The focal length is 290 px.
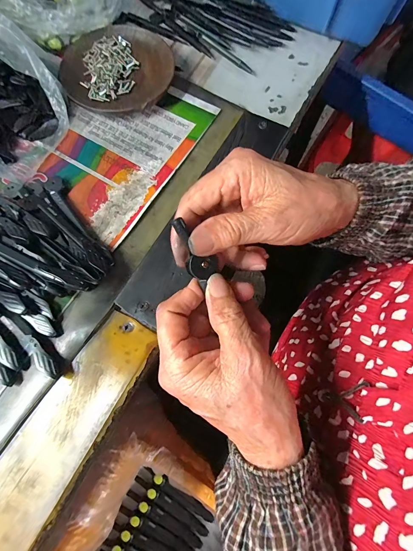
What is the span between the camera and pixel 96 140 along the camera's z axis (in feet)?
0.933

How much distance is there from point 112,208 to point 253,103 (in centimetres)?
18.8

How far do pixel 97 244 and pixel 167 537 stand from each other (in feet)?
1.483

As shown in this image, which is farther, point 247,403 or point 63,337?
point 63,337

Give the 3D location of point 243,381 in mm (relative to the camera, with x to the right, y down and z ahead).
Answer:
(20, 59, 159)

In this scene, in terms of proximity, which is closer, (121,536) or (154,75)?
(154,75)

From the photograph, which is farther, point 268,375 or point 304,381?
point 304,381

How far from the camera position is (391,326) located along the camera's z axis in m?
0.204

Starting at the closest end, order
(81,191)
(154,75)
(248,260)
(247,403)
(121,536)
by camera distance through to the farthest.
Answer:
(247,403) → (248,260) → (81,191) → (154,75) → (121,536)

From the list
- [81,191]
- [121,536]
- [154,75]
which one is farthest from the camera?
[121,536]

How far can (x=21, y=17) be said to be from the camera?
28.5cm

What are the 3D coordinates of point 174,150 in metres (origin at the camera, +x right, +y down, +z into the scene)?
(-0.031, -0.122, 0.279)

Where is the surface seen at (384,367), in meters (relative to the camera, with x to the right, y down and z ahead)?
(0.123, 0.064, 0.197)

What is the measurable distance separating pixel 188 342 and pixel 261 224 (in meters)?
0.085

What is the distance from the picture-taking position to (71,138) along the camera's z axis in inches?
11.26

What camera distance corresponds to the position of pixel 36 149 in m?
0.279

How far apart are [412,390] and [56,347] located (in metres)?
0.242

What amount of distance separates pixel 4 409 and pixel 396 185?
32.3cm

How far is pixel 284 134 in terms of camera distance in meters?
0.281

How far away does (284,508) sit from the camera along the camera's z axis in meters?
0.159

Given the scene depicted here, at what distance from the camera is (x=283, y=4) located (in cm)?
32.9

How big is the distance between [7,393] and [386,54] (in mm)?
751

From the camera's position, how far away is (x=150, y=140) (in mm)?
284
